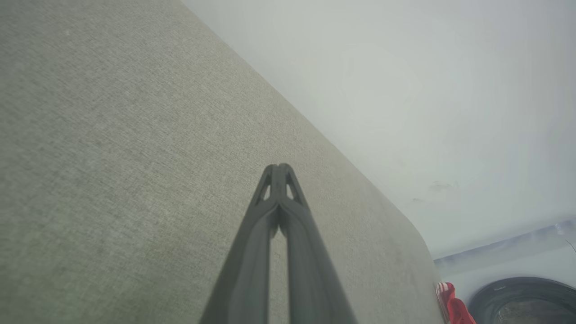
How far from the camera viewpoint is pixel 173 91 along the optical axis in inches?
8.88

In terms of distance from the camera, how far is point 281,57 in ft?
1.89

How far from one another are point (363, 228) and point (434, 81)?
46.2 centimetres

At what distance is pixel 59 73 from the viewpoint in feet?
0.51

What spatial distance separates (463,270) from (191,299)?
4.291ft

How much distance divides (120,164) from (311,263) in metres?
0.16

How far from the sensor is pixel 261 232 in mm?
69

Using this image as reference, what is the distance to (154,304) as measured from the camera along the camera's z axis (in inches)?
5.15

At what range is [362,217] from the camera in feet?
1.25

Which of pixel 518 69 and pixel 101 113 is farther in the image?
pixel 518 69

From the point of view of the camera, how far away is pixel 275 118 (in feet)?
1.15

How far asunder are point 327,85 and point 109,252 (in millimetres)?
583

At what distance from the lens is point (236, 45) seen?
56.9cm

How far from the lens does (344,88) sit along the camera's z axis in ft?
2.00

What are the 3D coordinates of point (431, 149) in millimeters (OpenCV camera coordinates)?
(462, -13, 700)

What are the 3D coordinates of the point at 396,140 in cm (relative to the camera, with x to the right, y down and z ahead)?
(34.5, -4.1, 69.3)

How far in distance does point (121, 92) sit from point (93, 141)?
5.5 centimetres

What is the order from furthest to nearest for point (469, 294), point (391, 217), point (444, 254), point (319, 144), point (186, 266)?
point (444, 254) > point (469, 294) > point (391, 217) > point (319, 144) > point (186, 266)

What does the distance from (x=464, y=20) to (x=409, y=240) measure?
1.713ft

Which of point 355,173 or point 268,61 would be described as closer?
point 355,173

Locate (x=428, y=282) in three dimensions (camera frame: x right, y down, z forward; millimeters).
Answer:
(298, 273, 453)

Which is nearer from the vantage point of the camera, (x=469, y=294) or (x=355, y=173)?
(x=355, y=173)

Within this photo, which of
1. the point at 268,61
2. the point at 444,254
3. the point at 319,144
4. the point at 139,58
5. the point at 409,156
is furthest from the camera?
the point at 444,254
